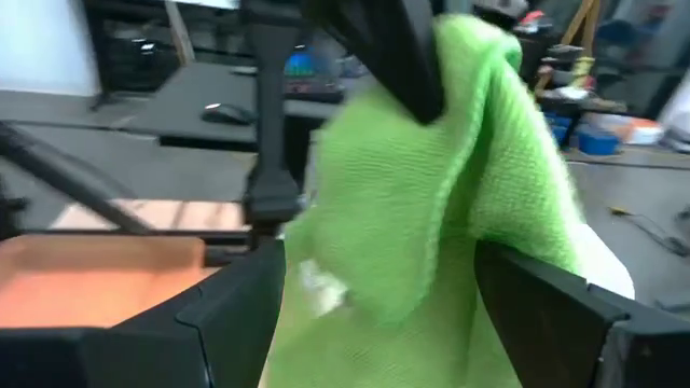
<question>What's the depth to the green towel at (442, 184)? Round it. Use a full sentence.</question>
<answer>The green towel is at a depth of 10 centimeters.</answer>
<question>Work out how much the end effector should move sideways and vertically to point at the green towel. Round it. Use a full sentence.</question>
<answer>The horizontal and vertical correction to target the green towel is 2 centimeters to the right and 2 centimeters up.</answer>
